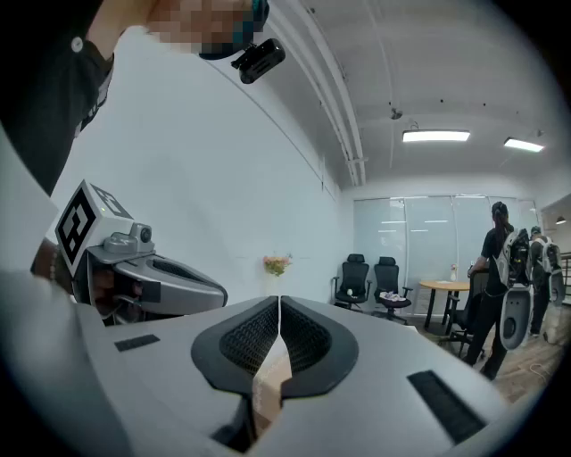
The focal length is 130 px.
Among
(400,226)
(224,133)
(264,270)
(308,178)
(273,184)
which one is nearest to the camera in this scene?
(224,133)

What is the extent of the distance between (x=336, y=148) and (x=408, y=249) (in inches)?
102.31

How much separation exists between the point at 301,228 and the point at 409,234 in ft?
7.733

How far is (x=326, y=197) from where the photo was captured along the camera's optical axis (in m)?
1.942

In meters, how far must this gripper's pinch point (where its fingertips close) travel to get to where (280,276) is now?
0.967

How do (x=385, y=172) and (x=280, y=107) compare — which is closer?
(x=280, y=107)

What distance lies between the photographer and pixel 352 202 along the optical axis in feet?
8.952

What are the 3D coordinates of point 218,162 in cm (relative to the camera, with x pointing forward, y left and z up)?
(61.3, 33.6, 33.6)

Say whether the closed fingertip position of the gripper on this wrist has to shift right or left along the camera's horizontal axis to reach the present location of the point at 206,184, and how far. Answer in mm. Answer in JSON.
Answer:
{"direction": "left", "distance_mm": 357}

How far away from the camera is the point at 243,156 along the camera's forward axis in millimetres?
739

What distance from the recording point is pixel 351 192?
277.0 centimetres

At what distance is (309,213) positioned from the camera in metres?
1.458

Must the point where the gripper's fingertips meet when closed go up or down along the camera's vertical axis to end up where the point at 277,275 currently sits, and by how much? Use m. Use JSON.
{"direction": "down", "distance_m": 0.252}

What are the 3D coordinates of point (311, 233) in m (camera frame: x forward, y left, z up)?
(1.501, -0.318, -0.059)

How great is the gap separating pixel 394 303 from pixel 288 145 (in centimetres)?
256.1

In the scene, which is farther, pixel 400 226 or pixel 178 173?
pixel 400 226

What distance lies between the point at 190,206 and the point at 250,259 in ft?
1.434

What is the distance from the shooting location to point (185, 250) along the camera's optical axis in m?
0.492

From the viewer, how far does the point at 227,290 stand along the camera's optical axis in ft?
2.124

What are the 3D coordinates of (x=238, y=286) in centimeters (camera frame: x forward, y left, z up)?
(70.4, 25.3, -32.6)

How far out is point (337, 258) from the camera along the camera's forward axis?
2.528 meters

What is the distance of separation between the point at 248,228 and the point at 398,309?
118.30 inches

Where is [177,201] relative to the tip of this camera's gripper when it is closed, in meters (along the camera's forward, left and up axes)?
(0.363, 0.430, 0.165)

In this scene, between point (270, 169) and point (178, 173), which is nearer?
point (178, 173)

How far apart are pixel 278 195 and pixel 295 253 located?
21.03 inches

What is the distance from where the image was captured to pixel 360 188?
8.777 ft

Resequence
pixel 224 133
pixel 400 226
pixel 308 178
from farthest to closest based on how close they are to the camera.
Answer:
pixel 400 226 → pixel 308 178 → pixel 224 133
